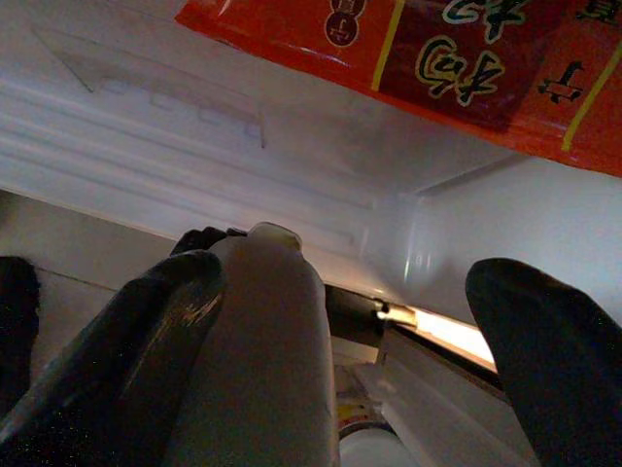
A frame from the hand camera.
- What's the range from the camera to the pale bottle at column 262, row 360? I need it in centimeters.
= 9.6
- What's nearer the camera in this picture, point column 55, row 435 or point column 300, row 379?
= point column 55, row 435
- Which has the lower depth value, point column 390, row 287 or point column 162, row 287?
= point column 162, row 287
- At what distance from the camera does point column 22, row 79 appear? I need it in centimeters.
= 34.5
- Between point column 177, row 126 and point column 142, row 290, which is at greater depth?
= point column 177, row 126
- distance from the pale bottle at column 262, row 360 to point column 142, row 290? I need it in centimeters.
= 3.8
